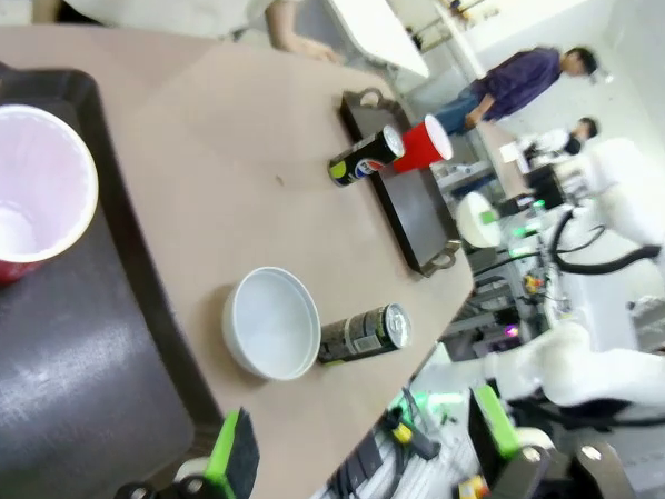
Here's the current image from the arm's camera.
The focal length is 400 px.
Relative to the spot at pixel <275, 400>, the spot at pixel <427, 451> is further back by 37.2 cm.
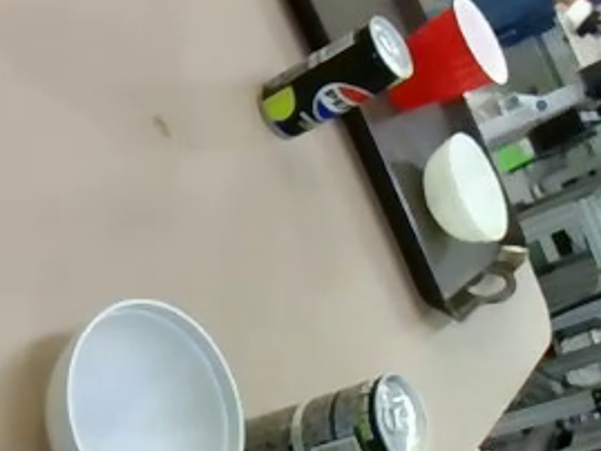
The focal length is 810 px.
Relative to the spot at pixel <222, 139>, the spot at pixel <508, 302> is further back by 30.9 cm.
